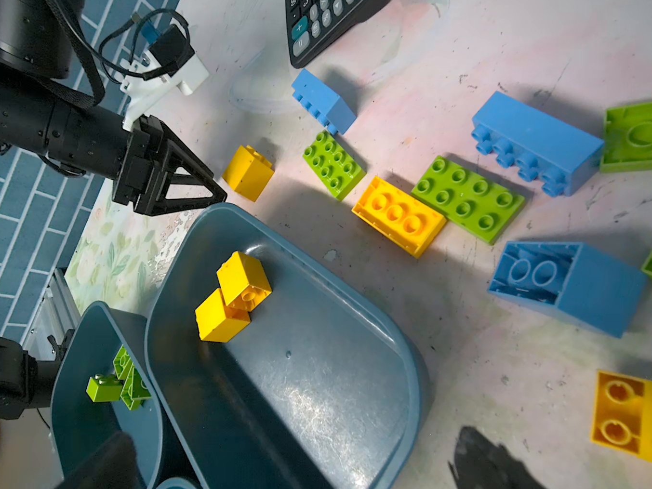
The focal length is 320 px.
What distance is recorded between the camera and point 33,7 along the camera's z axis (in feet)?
0.655

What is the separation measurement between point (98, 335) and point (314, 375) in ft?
1.040

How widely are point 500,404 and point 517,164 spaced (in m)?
0.139

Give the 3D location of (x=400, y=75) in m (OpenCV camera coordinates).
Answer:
(0.062, -0.135, 0.297)

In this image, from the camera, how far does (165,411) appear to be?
24.7cm

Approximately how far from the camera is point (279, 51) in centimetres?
39.9

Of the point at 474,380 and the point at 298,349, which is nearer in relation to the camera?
the point at 474,380

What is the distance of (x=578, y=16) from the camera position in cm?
23.7

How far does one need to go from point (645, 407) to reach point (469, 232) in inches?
4.49

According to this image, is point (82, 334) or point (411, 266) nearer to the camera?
point (411, 266)

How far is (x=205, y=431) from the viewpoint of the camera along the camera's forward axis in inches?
9.54

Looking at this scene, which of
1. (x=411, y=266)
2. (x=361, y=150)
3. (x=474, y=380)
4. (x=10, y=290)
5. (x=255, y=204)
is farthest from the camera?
(x=10, y=290)

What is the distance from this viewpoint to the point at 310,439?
9.65 inches

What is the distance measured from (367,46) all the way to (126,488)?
13.94 inches

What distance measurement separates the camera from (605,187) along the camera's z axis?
203 millimetres

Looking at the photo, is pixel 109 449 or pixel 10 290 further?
pixel 10 290

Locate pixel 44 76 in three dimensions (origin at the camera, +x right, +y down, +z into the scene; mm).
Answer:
(-210, -117, 223)

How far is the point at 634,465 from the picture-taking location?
16.6 cm

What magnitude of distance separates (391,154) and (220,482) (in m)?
0.265

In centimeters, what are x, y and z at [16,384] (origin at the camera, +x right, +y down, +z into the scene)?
(-39.4, 16.7, 36.1)

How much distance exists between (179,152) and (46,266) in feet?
1.978

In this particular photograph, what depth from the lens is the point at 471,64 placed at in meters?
0.266

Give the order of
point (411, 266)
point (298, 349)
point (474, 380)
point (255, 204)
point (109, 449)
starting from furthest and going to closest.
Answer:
1. point (255, 204)
2. point (298, 349)
3. point (411, 266)
4. point (474, 380)
5. point (109, 449)
